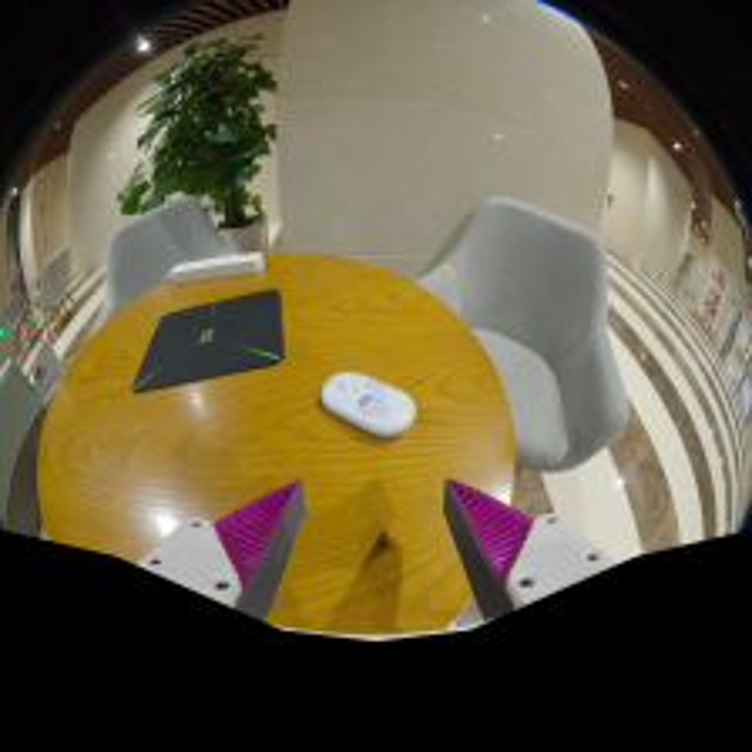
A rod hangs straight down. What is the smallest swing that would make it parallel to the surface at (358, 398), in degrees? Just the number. 87
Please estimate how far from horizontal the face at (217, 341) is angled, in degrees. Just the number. 1
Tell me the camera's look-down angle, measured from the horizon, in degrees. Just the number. 47
